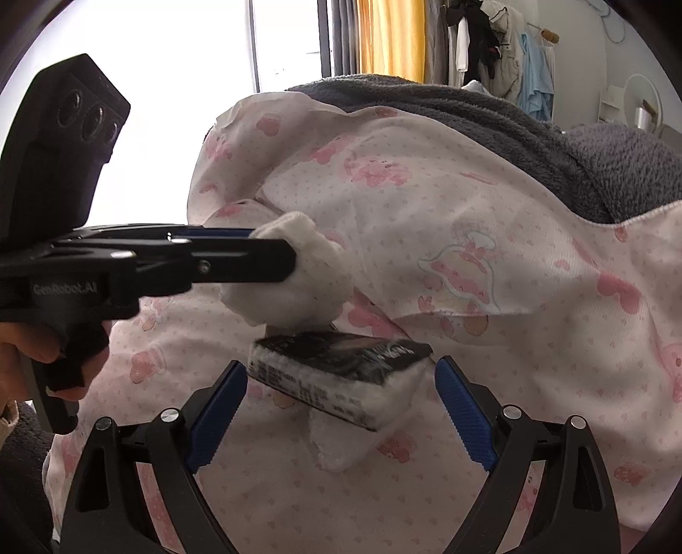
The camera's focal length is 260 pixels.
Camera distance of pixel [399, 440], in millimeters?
~123 millimeters.

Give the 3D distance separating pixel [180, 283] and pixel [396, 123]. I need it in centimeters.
~24.3 centimeters.

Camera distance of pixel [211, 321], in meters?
~0.180 meters.

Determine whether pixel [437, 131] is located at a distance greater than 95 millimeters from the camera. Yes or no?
Yes.

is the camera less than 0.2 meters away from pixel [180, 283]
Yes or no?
Yes.

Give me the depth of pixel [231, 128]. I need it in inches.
~10.6 inches.

